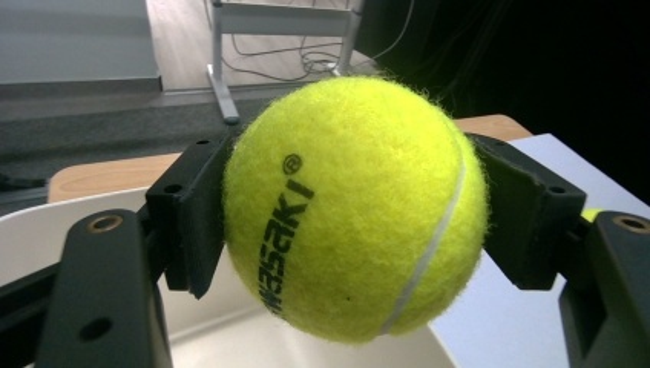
the surface at x=353, y=45 distance from lens (mm): 2011
the held tennis ball at x=356, y=207 camera distance (mm): 69
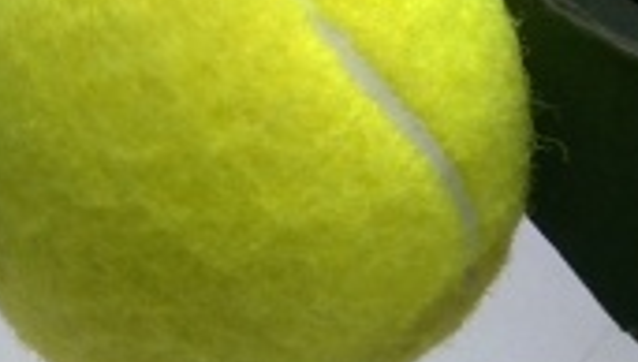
the ball at x=229, y=132 distance from lens (mm): 77
the surface at x=621, y=24 camera distance (mm): 97
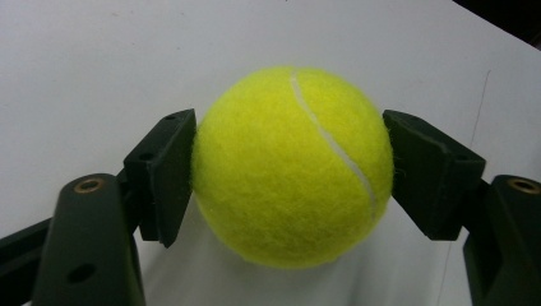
the ball at x=294, y=166 distance from lens (mm): 76
the surface at x=227, y=223 camera distance (mm): 84
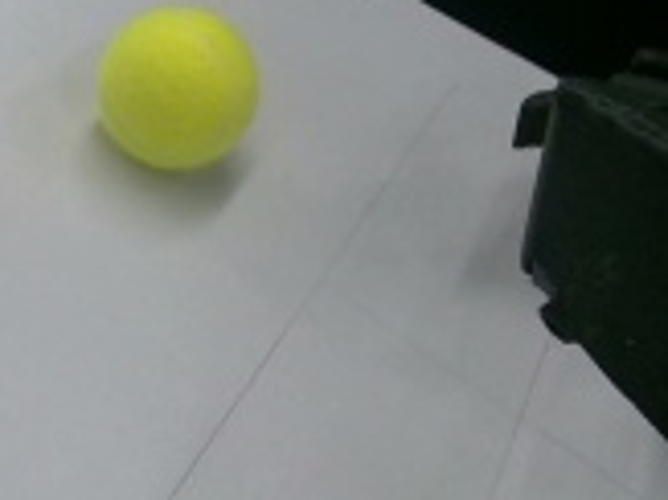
the ball at x=182, y=88 distance from lens (mm): 334
the surface at x=92, y=362 camera distance (mm): 304
